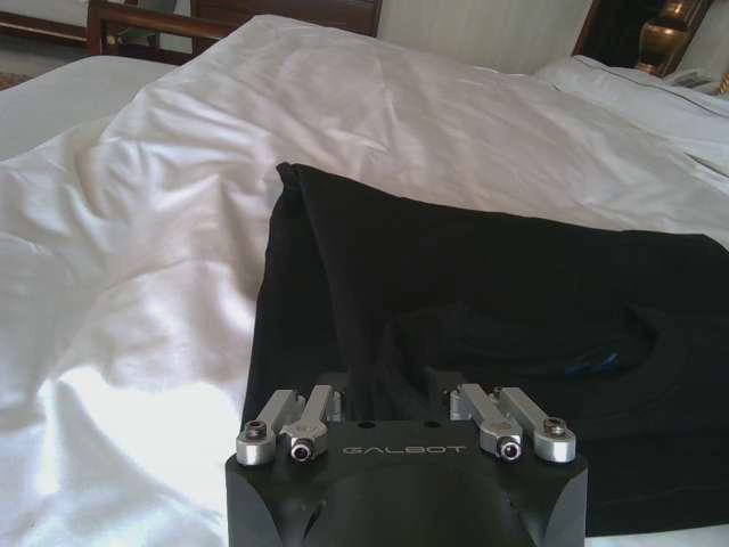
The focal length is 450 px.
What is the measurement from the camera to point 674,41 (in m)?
2.192

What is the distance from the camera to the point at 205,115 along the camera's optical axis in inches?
22.79

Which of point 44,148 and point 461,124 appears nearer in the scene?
point 44,148

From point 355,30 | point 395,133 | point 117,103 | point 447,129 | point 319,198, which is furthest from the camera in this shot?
point 355,30

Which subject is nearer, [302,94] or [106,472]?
[106,472]

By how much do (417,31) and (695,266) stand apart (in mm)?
3354

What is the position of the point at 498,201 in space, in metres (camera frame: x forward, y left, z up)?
(0.566, -0.166, 0.099)

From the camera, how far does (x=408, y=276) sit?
1.133 ft

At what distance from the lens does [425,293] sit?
342 mm

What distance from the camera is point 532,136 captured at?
82.2 cm

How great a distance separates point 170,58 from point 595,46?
3.002 metres

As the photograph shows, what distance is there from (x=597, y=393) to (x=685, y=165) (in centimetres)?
84.6

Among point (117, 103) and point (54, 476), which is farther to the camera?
point (117, 103)

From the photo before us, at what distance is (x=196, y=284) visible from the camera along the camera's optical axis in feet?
1.003

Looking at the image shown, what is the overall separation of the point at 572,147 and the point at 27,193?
2.641ft

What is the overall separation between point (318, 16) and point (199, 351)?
304.7cm

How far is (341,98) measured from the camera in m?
0.790

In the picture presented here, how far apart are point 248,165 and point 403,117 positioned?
34.7 cm

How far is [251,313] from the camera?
11.52 inches

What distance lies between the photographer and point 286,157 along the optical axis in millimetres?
511

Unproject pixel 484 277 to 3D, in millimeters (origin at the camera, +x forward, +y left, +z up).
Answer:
(377, -99, 2)

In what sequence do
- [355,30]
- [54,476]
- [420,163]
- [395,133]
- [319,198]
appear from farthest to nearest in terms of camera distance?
[355,30], [395,133], [420,163], [319,198], [54,476]

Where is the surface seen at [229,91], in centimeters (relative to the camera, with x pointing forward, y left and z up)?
(68.5, 20.9, 28.8)
